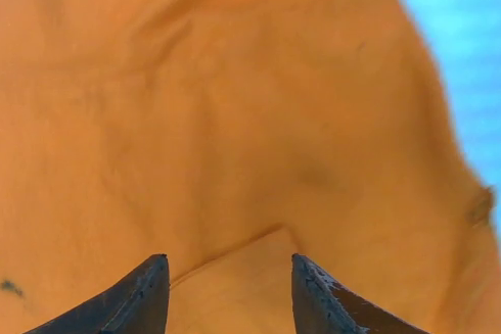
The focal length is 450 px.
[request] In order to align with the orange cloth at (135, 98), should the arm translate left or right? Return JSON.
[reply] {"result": "left"}
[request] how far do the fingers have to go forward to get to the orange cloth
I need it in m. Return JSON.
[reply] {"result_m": 0.070}
